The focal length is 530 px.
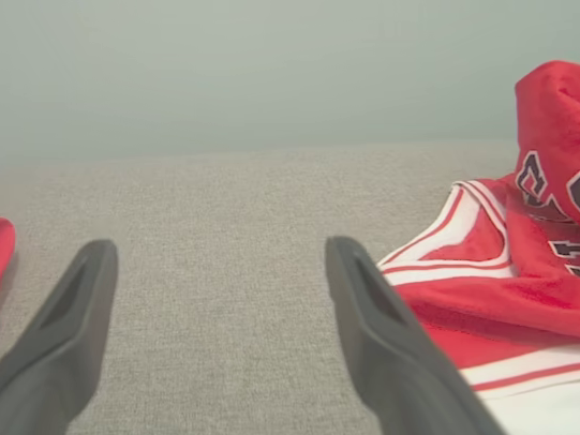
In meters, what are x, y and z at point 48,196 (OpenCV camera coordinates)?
(-0.200, -0.017, 0.419)

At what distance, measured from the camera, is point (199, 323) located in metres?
0.285

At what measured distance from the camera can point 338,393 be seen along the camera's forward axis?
0.823ft

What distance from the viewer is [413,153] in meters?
0.504

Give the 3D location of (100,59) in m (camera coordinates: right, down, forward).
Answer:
(-0.279, -0.234, 0.752)

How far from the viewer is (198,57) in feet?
2.528

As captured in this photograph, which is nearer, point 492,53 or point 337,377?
point 337,377

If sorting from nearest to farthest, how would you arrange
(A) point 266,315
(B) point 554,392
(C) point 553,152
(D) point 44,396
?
(D) point 44,396
(B) point 554,392
(A) point 266,315
(C) point 553,152

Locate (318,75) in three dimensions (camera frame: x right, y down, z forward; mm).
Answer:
(43, -215, 809)

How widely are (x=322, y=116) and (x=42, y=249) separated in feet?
1.885

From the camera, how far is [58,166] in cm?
47.9

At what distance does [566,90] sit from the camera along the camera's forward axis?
33.1 cm

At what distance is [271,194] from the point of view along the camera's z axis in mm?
420

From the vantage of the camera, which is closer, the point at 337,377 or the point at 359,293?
the point at 359,293

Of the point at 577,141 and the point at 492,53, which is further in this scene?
the point at 492,53

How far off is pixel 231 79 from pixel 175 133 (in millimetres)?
123

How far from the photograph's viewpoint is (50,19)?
2.346 ft

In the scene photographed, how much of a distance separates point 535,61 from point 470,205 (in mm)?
560

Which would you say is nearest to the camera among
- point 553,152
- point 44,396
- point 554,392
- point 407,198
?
point 44,396

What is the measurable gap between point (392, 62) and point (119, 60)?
40.8 cm

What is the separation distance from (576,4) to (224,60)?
20.50 inches

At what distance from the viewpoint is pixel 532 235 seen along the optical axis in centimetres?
33.8

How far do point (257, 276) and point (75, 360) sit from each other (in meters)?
0.245
